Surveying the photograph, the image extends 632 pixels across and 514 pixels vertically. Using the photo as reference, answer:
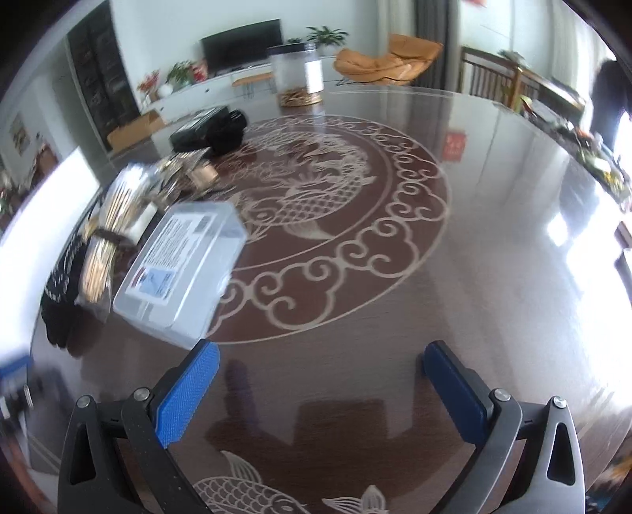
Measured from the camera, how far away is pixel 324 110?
0.319m

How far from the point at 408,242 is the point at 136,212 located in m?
0.237

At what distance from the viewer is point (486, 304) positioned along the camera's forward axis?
12.3 cm

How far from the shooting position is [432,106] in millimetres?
335

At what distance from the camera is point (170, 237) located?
13.0cm

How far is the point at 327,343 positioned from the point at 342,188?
0.420ft

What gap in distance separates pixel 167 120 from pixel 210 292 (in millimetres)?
3144

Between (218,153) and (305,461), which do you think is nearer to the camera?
(305,461)

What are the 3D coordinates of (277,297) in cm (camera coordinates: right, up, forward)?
(-2.4, -1.4, 13.9)

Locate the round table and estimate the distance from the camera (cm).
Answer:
(493, 245), 14.7 cm

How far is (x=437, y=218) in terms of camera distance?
165 millimetres

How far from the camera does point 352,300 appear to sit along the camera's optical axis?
0.438 feet

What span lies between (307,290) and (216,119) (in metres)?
0.254

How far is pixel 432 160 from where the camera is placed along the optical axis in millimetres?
214

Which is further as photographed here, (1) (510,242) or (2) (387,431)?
(1) (510,242)

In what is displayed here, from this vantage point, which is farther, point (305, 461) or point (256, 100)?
point (256, 100)

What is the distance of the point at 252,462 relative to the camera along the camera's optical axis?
0.087 meters

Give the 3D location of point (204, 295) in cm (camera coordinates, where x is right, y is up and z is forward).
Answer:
(-6.3, -1.2, 12.3)
